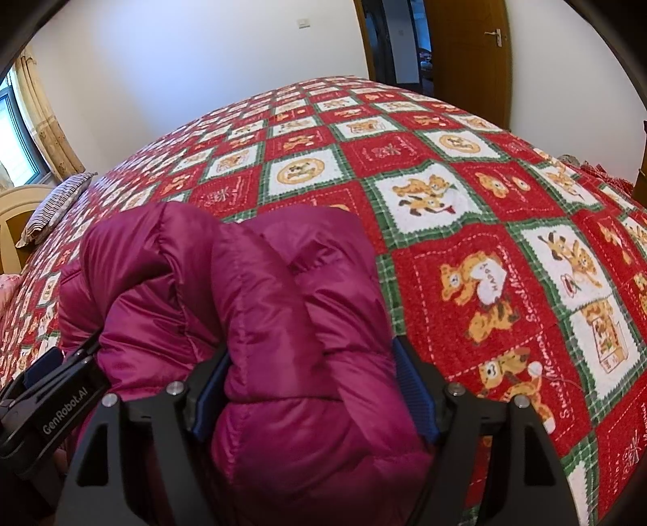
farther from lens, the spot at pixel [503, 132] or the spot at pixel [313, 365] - The spot at pixel [503, 132]
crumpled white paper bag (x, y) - Not in this picture
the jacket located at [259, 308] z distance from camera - 7.9 cm
